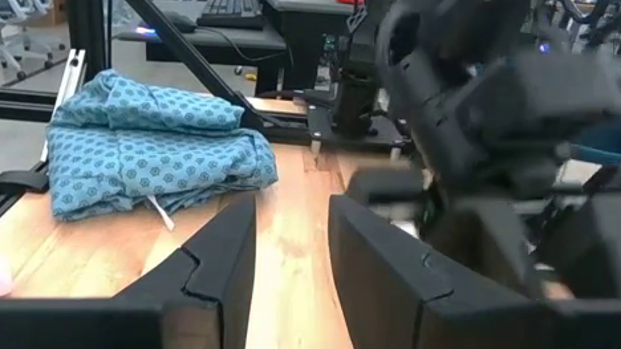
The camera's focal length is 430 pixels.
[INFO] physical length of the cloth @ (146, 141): 228 mm
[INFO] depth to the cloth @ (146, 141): 453 mm
